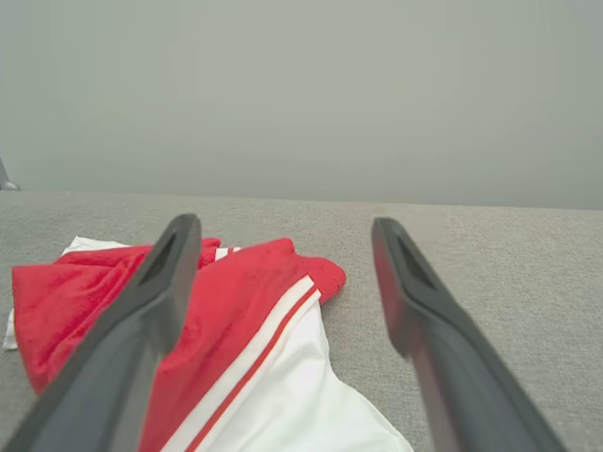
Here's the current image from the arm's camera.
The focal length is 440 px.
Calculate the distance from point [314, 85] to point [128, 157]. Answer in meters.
Around 0.353 metres.
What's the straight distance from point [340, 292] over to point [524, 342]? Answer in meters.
Around 0.122 metres.
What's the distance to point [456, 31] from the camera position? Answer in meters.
Around 0.541 metres.
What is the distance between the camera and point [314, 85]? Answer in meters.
Around 0.605 metres.
